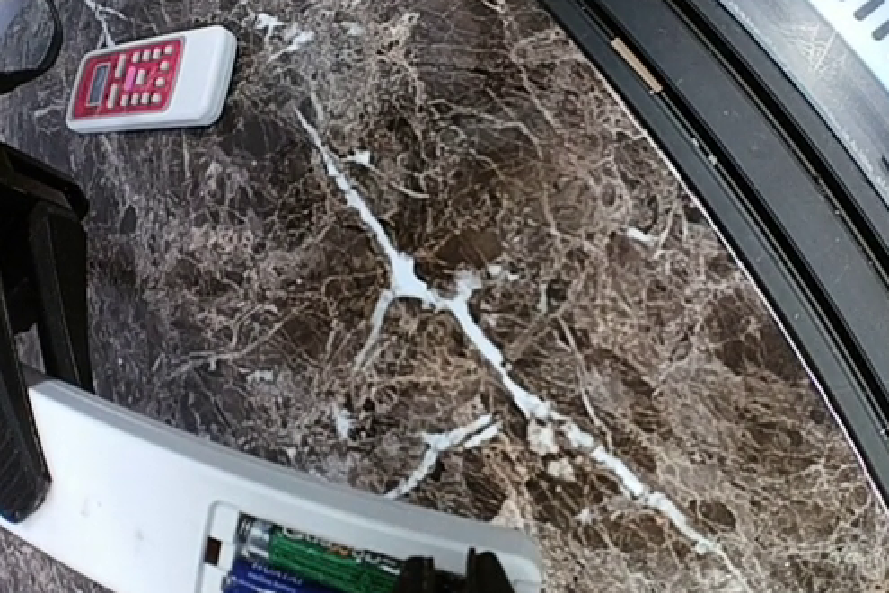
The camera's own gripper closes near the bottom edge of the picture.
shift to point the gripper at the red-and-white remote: 0.158 m left, 0.047 m up.
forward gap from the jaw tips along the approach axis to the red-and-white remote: 0.253 m.
